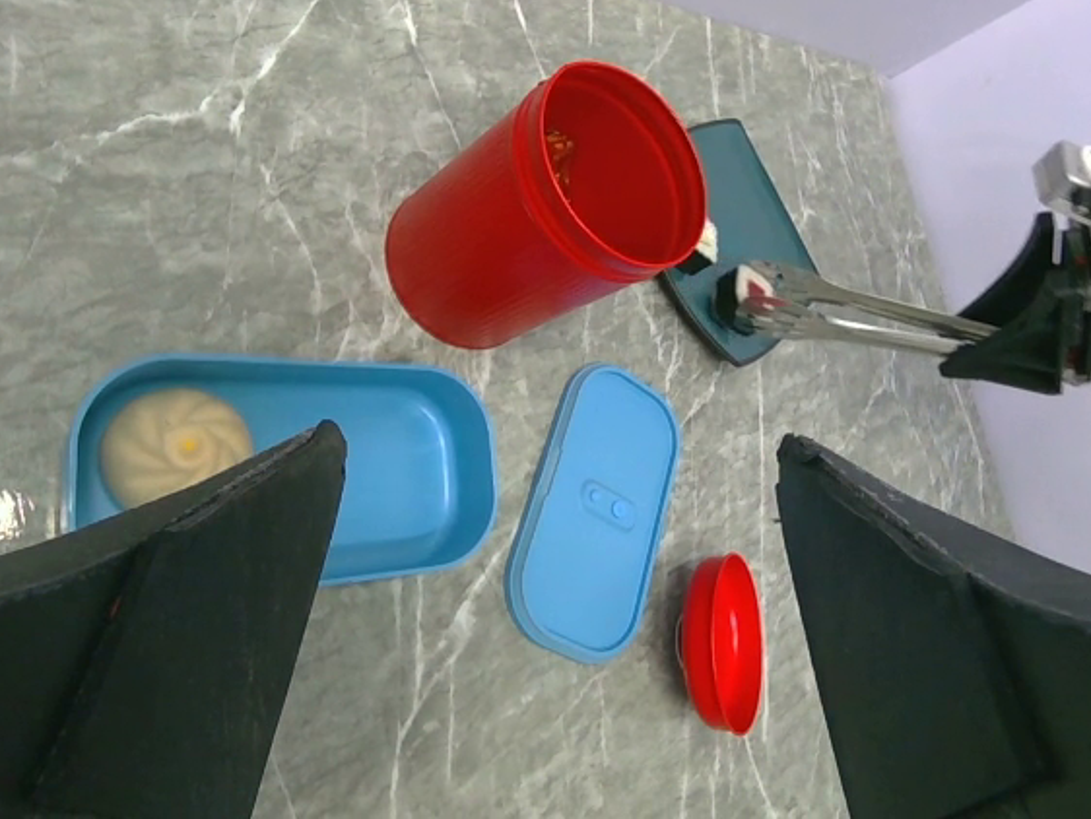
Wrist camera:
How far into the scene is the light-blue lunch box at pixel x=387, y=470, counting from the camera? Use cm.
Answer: Approximately 40.2 cm.
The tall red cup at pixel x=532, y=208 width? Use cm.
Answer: Approximately 9.6 cm.
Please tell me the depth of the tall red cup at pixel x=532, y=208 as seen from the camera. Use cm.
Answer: Approximately 33.8 cm.
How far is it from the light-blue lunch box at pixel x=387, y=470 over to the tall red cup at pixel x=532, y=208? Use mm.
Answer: Approximately 163 mm.
